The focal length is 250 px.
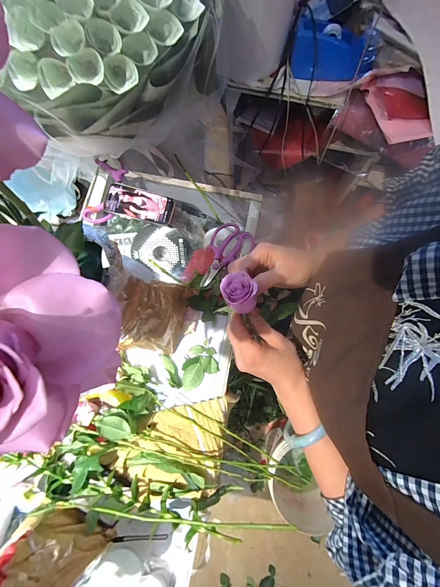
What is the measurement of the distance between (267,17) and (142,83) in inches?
17.94

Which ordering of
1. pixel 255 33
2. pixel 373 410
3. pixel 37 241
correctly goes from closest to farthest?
pixel 37 241 → pixel 373 410 → pixel 255 33

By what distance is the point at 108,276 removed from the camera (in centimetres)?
26.9

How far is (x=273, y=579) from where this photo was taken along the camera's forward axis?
1.100 meters

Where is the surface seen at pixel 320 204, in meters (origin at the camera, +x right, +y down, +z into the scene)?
(0.457, -0.394, 1.106)

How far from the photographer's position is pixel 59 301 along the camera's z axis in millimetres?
101

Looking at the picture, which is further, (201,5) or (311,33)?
(311,33)

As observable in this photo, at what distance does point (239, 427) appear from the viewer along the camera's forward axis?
1188 mm

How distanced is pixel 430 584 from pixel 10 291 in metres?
0.293

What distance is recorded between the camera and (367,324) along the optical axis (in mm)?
220

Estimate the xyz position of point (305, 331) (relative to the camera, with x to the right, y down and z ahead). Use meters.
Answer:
(0.110, 0.049, 0.314)

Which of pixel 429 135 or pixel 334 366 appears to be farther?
pixel 429 135

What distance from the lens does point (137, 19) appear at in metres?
0.376

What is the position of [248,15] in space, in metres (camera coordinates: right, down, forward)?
(0.067, -0.613, 0.559)

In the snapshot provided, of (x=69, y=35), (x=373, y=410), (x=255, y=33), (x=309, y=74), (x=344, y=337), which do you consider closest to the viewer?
(x=373, y=410)

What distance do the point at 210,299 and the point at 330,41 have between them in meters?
0.706

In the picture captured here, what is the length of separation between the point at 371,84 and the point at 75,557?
3.904 feet

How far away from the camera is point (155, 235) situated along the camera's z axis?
63.5 centimetres

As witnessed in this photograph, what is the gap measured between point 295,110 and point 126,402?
0.933 metres

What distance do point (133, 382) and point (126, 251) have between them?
1.060ft

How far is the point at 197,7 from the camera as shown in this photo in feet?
1.249

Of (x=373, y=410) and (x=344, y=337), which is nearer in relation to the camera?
(x=373, y=410)

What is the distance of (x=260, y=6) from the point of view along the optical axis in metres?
0.545
